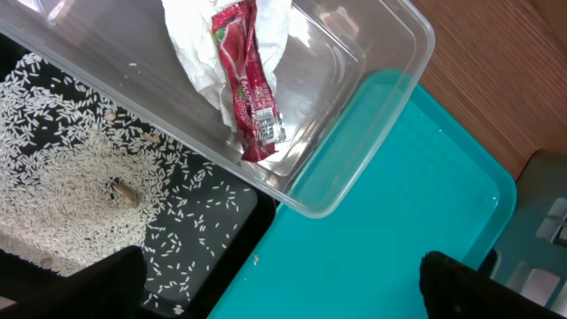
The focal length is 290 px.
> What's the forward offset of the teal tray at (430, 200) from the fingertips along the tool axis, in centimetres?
roughly 24.8cm
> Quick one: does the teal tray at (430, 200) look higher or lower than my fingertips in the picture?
higher
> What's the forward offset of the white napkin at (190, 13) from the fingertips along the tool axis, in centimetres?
roughly 19.6cm
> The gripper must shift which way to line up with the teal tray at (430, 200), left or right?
right
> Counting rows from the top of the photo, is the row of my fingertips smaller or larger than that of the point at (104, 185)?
larger
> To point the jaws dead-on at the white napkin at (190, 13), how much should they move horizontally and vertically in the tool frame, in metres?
left: 0.079m; up: 0.077m
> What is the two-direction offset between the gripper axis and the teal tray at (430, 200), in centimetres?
right: 19.3cm; down: 14.4cm
